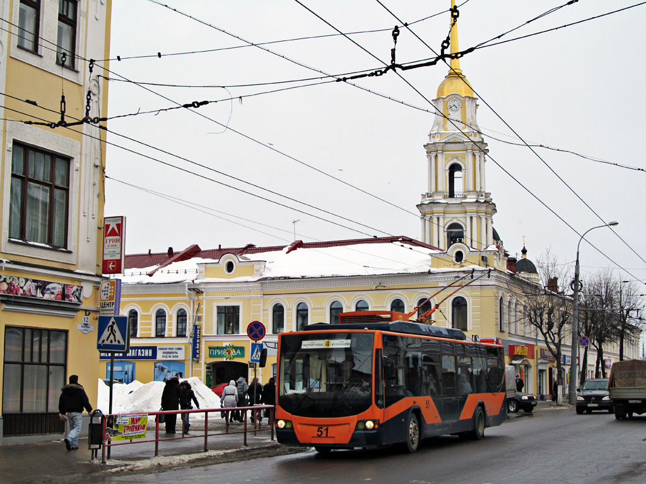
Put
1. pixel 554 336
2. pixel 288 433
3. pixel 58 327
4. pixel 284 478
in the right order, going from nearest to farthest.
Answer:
pixel 284 478, pixel 288 433, pixel 58 327, pixel 554 336

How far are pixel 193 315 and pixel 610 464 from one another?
41.2m

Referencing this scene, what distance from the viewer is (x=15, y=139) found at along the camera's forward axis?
19578mm

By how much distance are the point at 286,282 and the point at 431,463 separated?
37.0 meters

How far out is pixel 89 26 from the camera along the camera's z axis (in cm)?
2170

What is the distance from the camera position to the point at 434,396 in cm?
1942

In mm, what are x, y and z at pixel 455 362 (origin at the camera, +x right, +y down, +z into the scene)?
(3360, 3057, 21047)

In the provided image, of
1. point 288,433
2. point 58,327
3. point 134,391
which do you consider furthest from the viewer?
point 134,391

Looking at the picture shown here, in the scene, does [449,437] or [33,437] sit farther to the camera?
[449,437]

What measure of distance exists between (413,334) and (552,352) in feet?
109

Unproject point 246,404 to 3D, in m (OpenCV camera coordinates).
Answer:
(-2.93, 6.22, 31.75)

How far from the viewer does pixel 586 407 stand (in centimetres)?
3603

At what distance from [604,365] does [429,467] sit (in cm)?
5289

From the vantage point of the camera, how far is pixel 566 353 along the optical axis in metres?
65.1

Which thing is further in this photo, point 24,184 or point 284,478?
point 24,184

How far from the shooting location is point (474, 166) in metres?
63.7

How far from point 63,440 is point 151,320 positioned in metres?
35.4

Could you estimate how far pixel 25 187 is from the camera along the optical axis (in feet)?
65.7

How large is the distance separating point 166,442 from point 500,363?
10772 mm

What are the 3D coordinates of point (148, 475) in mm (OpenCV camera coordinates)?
(-3052, 4090, 14555)

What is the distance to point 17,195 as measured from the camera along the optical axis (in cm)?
1986

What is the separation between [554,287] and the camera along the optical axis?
2238 inches
